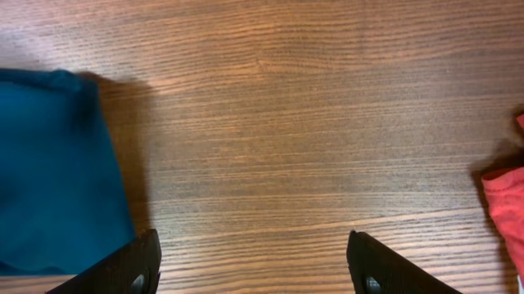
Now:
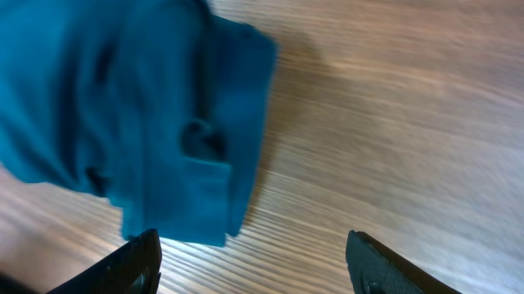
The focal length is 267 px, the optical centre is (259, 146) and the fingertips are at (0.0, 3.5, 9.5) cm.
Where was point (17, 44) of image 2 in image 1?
out of view
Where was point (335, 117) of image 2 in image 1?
[183, 129]
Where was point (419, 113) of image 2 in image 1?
[251, 101]
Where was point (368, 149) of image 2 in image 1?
[225, 146]
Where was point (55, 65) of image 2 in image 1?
out of view
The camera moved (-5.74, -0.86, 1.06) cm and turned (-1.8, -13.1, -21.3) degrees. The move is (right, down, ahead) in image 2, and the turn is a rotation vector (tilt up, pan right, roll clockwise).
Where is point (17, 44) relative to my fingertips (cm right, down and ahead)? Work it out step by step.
In image 1: out of view, so can't triangulate
Estimated depth: about 17.5 cm
Right of the camera: about -16.1 cm
Down from the camera: about -6.8 cm
From the fingertips = (right, down, depth) - fingertips = (-16.1, -6.8, 17.5) - (0.0, 3.5, 9.5) = (-16.1, -10.3, 8.0) cm
Between the fingers? no
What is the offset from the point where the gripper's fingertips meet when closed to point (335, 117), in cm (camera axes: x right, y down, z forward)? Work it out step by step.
In image 1: (183, 129)
Lens distortion: small
Without the rotation = (183, 129) rotated by (1.8, 13.1, 21.3) degrees = (257, 107)
Shift in x = 257 - 335 = -78 px
Pixels from centre = 257 - 259 = -2 px
Depth = (focal length * move right - pixels from centre * move ahead) / shift = (267 * (-5.74) - (-2) * 1.06) / (-78) = (-1532.58 - (-2.12)) / (-78) = -1530.46 / (-78) = 19.6 cm
Right of the camera = (x - centre x) * depth / focal length = (335 - 259) * 19.6 / 267 = 5.6 cm
Down from the camera = (y - centre y) * depth / focal length = (117 - 146) * 19.6 / 267 = -2.1 cm
From the fingertips = (right, down, depth) - fingertips = (5.6, -2.1, 19.6) - (0.0, 3.5, 9.5) = (5.6, -5.6, 10.1) cm
Between the fingers? no
